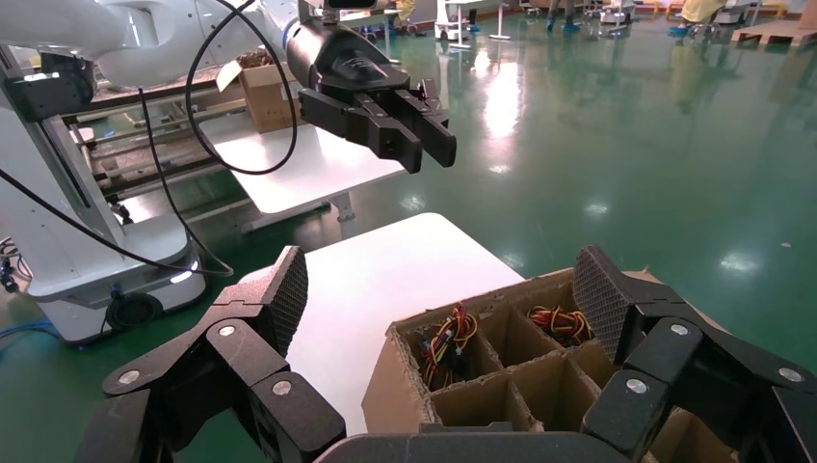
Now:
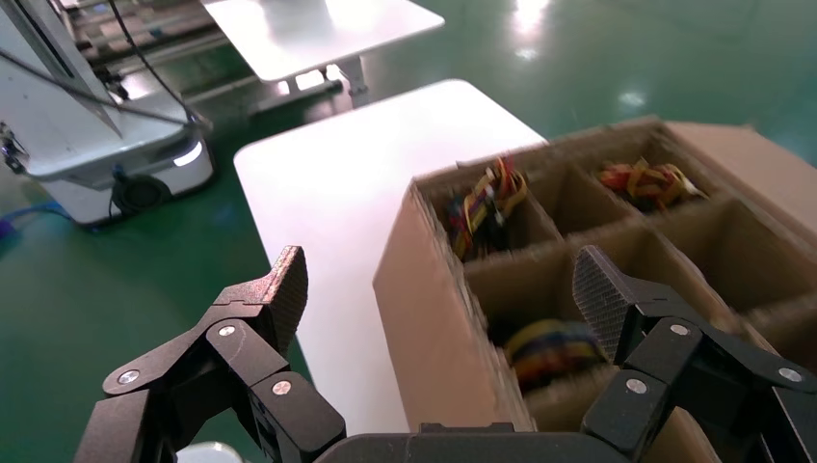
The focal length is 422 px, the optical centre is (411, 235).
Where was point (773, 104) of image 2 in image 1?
[711, 220]
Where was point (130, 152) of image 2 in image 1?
[130, 273]
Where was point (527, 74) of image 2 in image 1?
[499, 194]
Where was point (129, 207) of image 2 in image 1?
[120, 324]
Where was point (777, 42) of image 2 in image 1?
[706, 168]
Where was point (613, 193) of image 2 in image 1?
[542, 330]
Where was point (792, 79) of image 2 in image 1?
[723, 198]
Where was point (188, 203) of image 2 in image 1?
[177, 318]
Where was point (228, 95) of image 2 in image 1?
[224, 215]
